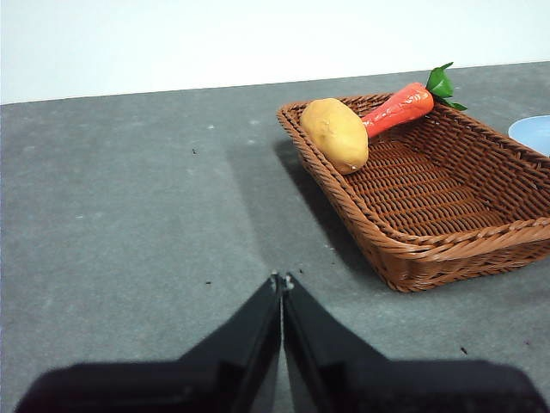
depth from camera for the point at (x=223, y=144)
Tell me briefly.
It's 20.2 inches away.

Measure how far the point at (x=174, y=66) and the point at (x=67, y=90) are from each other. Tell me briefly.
About 7.1 inches apart.

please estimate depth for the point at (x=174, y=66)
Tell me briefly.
About 26.8 inches.

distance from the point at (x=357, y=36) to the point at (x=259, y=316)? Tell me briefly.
approx 29.4 inches

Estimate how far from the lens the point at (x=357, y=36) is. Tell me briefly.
Looks like 29.1 inches.

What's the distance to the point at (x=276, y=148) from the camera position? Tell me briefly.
Estimated at 19.7 inches.

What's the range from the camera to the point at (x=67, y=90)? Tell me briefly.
That's 25.9 inches.

